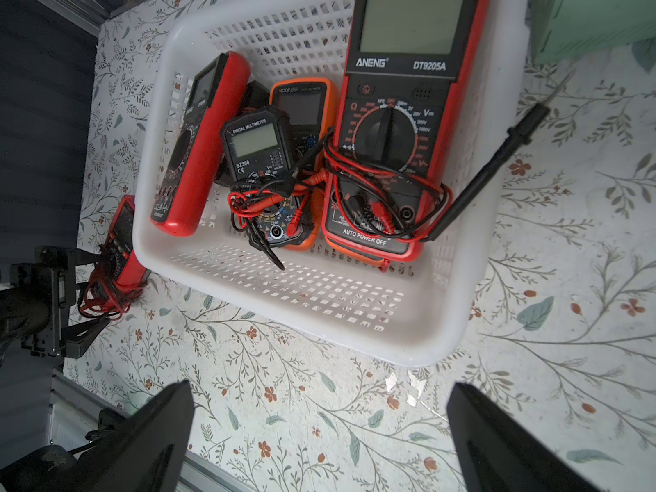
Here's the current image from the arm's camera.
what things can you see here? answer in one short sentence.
there's a white basket holding several multimeters with red and black leads, another red meter outside it by a black gripper-like device, and a green item in the corner, on a floral-patterned surface.

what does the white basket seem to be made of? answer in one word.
plastic

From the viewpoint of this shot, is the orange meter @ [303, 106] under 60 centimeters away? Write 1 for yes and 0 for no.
1

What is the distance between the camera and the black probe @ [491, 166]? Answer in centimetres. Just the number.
15.2

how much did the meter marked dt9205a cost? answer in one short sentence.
i can't tell what it cost from the photo.

